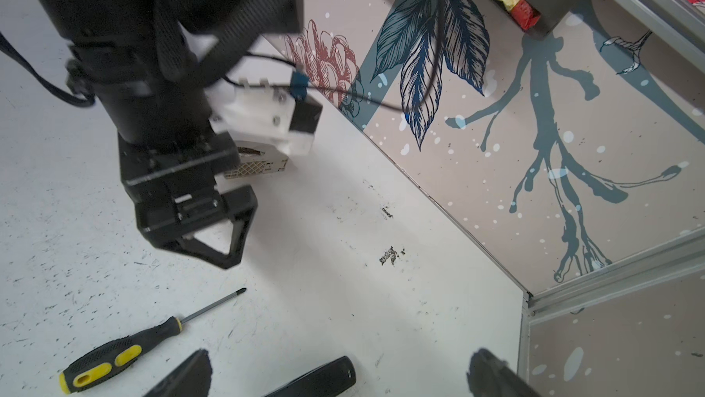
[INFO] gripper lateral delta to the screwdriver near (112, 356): left by 19.3 cm
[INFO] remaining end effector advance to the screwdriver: 8.4 cm
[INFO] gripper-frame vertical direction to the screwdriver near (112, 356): down
